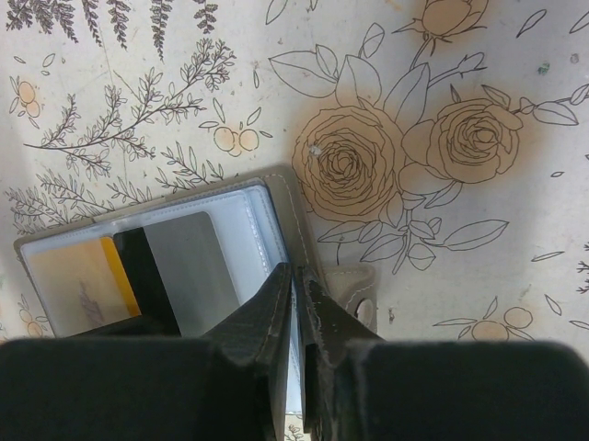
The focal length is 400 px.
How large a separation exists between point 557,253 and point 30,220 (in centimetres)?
23.4

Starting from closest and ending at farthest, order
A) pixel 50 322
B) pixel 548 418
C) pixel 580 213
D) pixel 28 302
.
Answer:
pixel 548 418, pixel 580 213, pixel 50 322, pixel 28 302

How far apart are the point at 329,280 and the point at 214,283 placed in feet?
0.154

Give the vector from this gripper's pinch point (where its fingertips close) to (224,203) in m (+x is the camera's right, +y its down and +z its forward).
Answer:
(-0.027, -0.026, 0.003)

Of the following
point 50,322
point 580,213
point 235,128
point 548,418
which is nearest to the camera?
point 548,418

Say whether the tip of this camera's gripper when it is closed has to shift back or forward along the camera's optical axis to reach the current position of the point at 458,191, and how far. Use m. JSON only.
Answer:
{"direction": "back", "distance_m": 0.021}

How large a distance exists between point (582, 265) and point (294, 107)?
4.13 inches

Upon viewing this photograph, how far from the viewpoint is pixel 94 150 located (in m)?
0.178

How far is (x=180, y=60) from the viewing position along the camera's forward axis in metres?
0.151

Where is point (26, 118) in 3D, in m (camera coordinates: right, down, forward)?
(-0.127, -0.048, 0.187)

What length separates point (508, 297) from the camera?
0.131m

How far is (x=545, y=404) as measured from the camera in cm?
3.0

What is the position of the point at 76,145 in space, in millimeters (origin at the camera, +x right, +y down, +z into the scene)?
(-99, -34, 180)

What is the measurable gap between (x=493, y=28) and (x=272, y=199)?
0.291 ft

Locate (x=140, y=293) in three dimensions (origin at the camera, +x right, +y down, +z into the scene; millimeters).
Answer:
(-68, 33, 176)

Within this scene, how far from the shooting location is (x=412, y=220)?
0.136 m

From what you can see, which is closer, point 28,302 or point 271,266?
point 271,266

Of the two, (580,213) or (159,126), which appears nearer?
(580,213)

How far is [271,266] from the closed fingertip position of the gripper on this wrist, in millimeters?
9

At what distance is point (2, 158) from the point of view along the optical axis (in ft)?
0.658

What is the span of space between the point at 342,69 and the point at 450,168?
0.156 feet

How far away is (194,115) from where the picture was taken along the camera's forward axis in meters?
0.155

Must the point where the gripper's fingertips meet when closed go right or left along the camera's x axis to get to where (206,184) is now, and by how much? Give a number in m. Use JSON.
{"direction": "left", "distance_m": 0.035}

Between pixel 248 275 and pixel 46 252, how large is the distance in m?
0.107

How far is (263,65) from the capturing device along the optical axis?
0.140m

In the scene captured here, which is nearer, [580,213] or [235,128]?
[580,213]

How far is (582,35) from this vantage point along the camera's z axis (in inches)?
4.19
